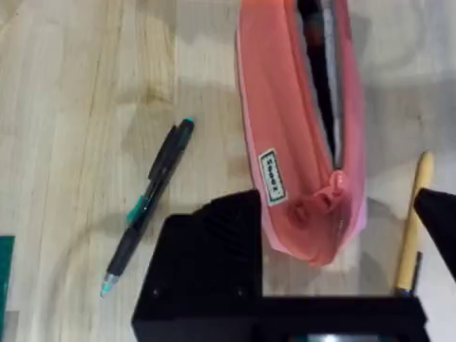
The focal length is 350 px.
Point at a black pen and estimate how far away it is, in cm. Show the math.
Location: (180, 134)
Opposite edges: (100, 296), (187, 119)
Apparent size = √((187 - 100)² + (296 - 119)²) = 197 px
True size ≈ 14.6 cm
Distance from the camera = focal length · true size / apparent size = 350 · 14.6 / 197 = 25.9 cm
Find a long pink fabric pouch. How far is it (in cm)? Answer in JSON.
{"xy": [297, 69], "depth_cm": 18.5}
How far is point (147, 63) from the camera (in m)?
0.291
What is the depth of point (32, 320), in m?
0.244
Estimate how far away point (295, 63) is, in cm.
18.5
